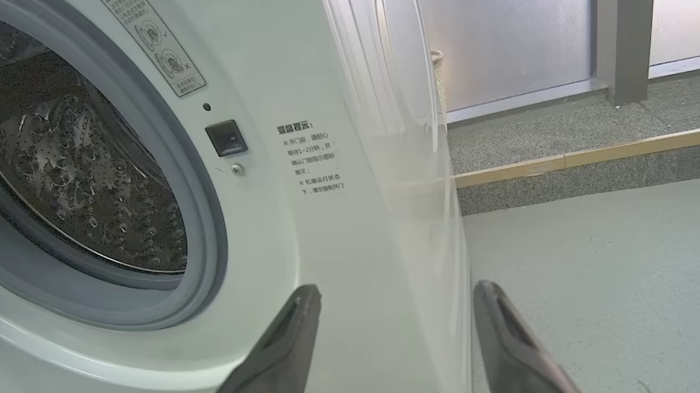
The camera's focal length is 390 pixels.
What is the camera-relative position of the tan edge strip, in cm, with the axes x right, y down, z forward?
(34.3, -17.6, 89.7)

How is the warning sticker positioned relative to the camera? Give its x, y, z in cm, where the axes are x right, y down, z forward.
(-5.0, -5.2, 23.5)

